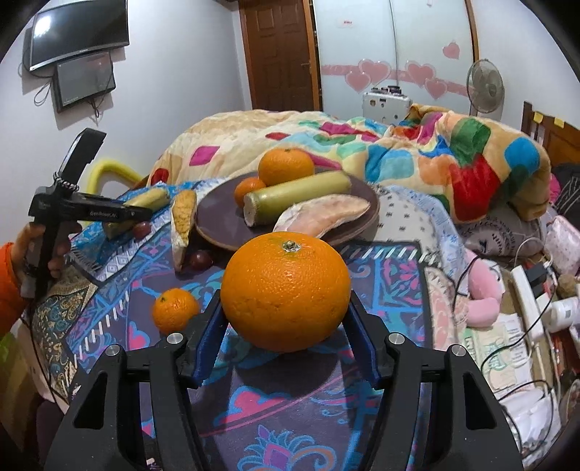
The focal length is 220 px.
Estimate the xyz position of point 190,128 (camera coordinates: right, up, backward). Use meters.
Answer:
(-0.360, 0.430, -0.735)

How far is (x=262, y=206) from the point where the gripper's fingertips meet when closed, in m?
0.098

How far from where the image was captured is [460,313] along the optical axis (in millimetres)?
260

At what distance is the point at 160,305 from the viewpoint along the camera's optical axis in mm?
121

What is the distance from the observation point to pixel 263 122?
2.672ft

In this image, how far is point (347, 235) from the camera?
0.165m

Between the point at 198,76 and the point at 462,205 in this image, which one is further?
the point at 198,76

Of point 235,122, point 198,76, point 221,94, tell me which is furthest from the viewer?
point 221,94

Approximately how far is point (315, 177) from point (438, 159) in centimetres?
40.4

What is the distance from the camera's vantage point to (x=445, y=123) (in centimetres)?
48.5

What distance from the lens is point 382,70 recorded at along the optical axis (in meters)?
1.347

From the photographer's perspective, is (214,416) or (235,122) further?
(235,122)

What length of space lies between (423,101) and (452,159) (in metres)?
1.577

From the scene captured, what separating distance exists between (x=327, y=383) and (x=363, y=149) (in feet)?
1.634

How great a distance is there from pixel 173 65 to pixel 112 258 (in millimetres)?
1917

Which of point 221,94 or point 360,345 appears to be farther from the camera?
point 221,94

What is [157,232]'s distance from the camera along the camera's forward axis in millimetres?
243

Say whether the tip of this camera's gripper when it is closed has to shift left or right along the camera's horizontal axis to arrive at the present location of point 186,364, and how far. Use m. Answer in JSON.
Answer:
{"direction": "left", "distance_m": 0.034}

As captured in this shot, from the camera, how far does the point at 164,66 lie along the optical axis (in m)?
1.159

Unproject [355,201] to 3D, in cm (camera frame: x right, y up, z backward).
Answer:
(6.6, 3.5, -19.6)

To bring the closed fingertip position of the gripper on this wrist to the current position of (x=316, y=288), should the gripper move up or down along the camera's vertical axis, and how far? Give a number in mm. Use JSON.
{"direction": "up", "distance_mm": 18}

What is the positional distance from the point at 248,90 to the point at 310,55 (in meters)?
1.149

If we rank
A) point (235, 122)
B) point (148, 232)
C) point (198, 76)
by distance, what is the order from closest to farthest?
point (148, 232) < point (235, 122) < point (198, 76)

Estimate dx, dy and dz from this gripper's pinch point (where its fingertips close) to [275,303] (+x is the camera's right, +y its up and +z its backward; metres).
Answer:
(-0.004, 0.013, 0.049)

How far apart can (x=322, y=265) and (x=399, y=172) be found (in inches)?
17.62

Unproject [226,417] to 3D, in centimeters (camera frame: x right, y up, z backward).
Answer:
(-3.0, -9.3, -8.8)

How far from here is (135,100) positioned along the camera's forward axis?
1046 millimetres
